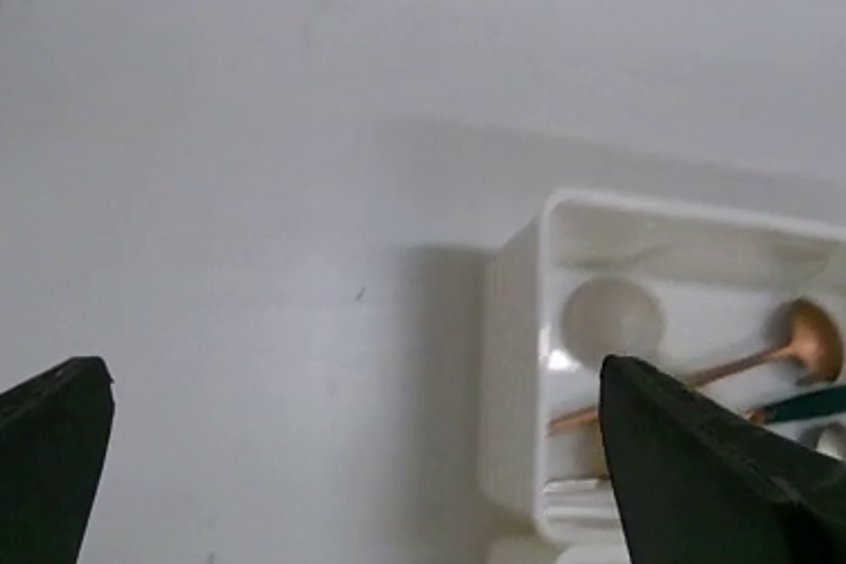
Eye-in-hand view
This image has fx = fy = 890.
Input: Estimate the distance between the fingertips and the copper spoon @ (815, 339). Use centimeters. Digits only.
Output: 40.3
